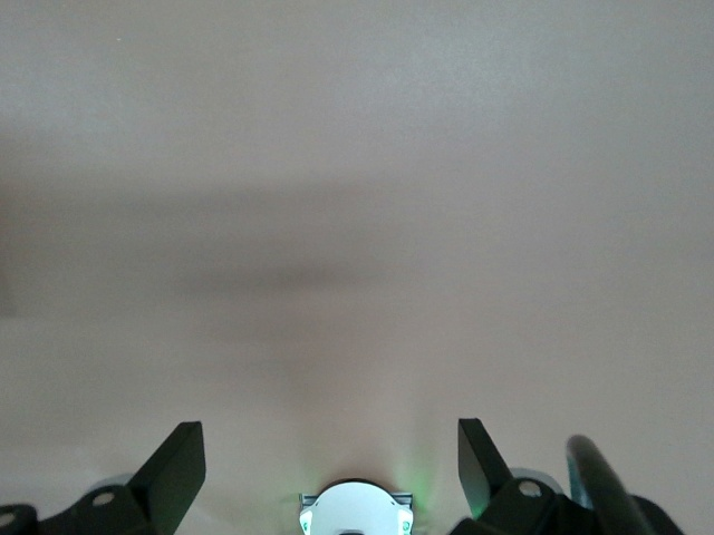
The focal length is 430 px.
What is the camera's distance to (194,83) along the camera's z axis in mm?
511

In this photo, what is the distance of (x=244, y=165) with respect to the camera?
541 millimetres

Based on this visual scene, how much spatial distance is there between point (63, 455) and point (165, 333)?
311 millimetres

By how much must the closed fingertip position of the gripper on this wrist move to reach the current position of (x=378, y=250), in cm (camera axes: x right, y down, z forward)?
(3.6, -8.5, 40.8)

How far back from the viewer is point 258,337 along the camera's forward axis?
2.034 feet

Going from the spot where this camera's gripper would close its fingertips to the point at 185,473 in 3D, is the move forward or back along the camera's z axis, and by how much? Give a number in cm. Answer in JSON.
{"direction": "back", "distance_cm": 3.0}

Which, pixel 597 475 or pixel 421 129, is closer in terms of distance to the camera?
pixel 597 475

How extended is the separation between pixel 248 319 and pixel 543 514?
55.1 cm

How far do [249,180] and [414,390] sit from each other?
380 millimetres

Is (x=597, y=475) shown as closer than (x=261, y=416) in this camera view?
Yes

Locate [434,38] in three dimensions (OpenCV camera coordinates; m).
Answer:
(0.085, -0.262, 0.487)

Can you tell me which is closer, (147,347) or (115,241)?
(115,241)

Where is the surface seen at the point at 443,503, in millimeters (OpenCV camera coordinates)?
(139, 390, 714)

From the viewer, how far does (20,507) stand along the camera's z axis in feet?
0.329

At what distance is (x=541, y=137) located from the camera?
518 mm

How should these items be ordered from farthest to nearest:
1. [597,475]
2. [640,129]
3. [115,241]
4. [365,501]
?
1. [365,501]
2. [115,241]
3. [640,129]
4. [597,475]

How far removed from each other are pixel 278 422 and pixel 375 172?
411 mm

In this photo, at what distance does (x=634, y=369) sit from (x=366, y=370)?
38.7 centimetres

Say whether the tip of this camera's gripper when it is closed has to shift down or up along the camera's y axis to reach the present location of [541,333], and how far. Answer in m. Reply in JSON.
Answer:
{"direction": "down", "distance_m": 0.031}

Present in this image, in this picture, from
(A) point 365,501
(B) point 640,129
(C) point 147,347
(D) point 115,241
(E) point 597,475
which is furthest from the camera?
(A) point 365,501

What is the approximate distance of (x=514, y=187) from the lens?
1.768ft

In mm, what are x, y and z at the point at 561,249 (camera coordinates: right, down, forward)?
(264, -26, 563)

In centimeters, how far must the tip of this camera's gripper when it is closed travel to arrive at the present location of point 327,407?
51.7

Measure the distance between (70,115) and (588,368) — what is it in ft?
2.526

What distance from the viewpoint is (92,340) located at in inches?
24.88

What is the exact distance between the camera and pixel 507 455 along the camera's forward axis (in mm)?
676

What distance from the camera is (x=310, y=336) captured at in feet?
2.023
